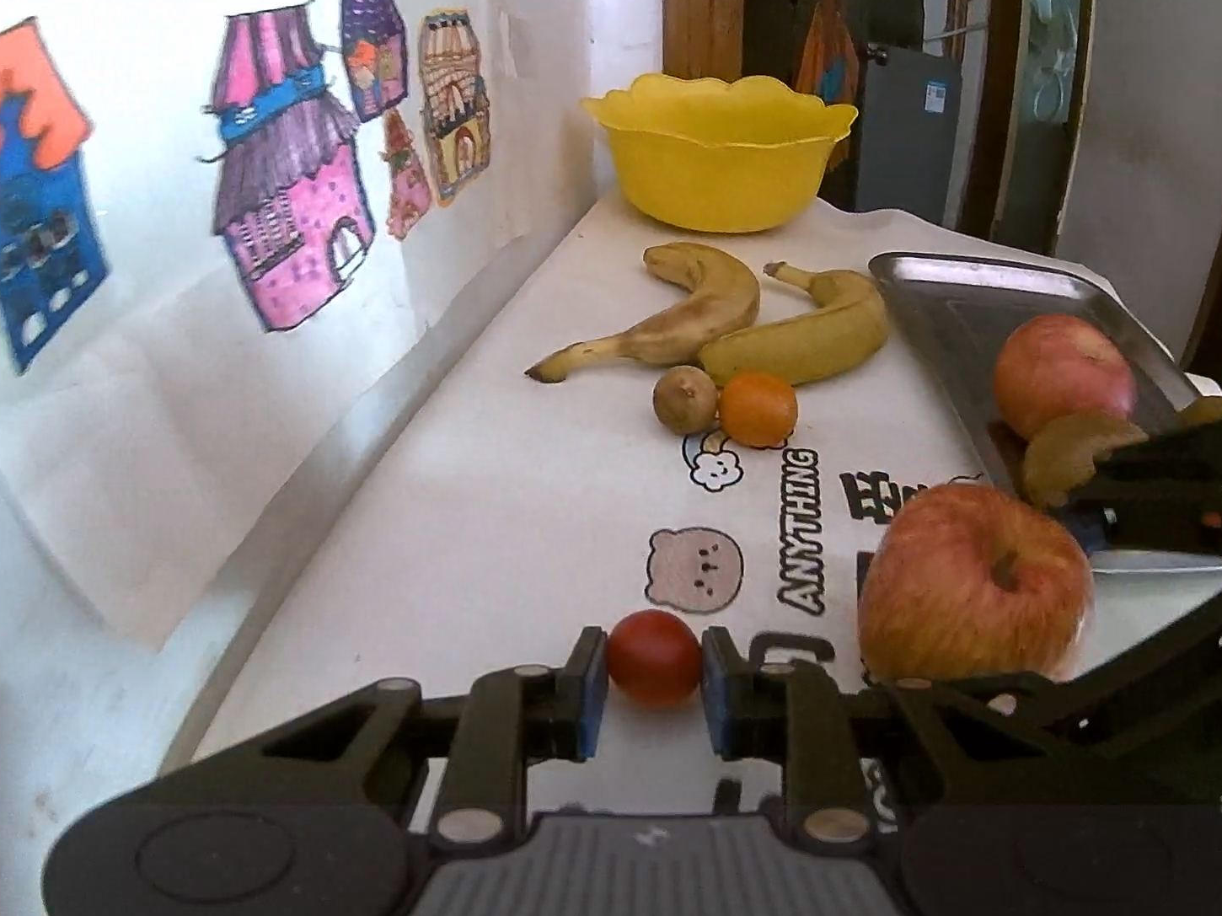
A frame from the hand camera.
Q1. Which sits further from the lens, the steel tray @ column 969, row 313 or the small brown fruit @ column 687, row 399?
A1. The steel tray, I'd say.

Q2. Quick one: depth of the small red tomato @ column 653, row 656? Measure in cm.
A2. Approximately 14.3 cm.

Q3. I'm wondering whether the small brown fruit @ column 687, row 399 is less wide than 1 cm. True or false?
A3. False.

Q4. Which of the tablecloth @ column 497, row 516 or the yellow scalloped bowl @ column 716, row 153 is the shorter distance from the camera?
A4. The tablecloth is nearer the lens.

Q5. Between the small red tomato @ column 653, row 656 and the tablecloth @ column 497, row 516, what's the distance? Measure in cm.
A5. Somewhere around 10.3 cm.

